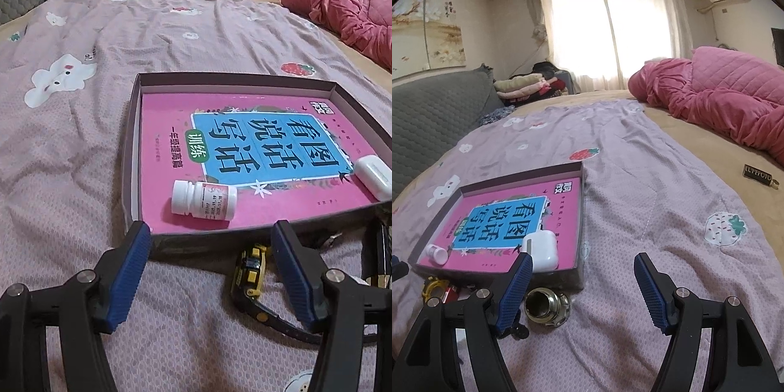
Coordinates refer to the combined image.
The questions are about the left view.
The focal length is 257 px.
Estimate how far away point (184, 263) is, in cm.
17.1
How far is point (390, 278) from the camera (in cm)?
16.1
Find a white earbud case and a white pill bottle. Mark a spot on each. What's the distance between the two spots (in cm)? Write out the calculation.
White earbud case: at (378, 177), depth ≈ 22.4 cm
White pill bottle: at (204, 198), depth ≈ 17.8 cm
Difference across the image ≈ 17.7 cm
Depth difference = 22.4 - 17.8 = 4.6 cm
Total distance = √(difference across the image² + depth difference²) = √(17.7² + 4.6²) = 18.3 cm
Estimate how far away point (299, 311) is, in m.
0.068
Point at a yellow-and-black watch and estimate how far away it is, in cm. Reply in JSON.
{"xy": [251, 270], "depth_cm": 14.8}
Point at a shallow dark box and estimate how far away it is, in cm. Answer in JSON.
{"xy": [373, 130], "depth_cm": 29.5}
